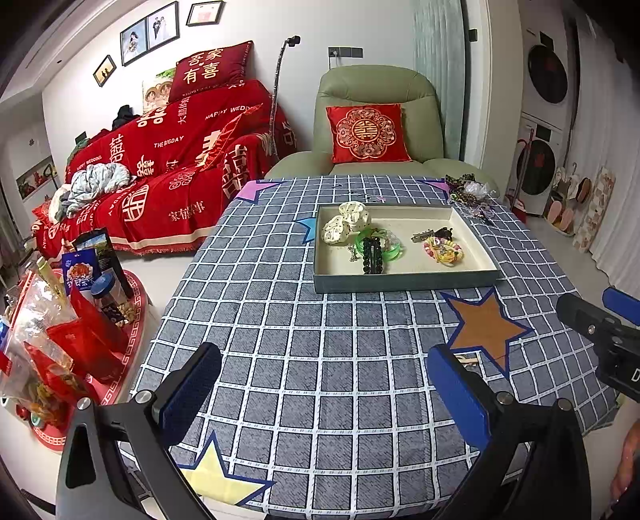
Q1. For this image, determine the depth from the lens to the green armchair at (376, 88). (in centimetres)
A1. The depth is 113.3 centimetres.

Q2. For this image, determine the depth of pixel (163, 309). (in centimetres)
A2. The depth is 107.0 centimetres.

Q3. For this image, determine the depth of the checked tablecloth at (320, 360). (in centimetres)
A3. The depth is 27.1 centimetres.

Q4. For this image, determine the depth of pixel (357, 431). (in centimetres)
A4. The depth is 20.5 centimetres.

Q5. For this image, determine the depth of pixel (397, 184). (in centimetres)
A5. The depth is 63.7 centimetres.

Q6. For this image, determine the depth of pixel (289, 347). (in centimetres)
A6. The depth is 28.6 centimetres.

